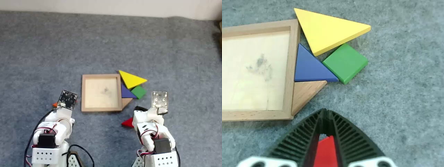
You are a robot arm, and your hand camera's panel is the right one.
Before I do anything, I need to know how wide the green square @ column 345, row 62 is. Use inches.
1.3 in
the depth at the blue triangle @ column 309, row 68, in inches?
6.6 in
